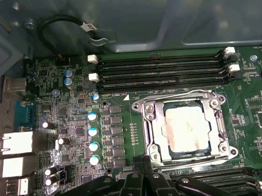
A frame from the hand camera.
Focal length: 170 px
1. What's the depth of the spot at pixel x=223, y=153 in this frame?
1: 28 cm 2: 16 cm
2
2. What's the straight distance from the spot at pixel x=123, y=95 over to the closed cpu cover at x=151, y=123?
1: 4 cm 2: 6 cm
1
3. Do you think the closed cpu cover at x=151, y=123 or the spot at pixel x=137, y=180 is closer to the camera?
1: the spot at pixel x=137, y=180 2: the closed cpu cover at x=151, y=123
1
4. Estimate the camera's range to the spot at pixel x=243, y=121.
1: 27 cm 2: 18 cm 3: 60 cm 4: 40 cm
2
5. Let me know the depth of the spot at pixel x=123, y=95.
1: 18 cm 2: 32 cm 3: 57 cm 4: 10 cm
1
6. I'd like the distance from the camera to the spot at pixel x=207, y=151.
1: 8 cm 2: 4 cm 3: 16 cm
3
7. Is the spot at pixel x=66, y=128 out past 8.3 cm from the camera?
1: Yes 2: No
1
